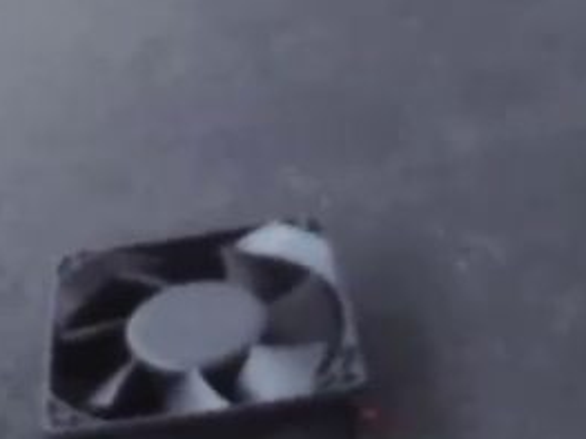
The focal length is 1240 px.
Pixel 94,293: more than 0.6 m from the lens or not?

no

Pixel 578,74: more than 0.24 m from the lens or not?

yes

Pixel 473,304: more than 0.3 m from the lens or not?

yes

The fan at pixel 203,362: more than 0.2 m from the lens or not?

yes

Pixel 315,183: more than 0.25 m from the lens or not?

yes

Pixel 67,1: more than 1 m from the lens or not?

no

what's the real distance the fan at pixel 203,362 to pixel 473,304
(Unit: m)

approx. 0.107 m

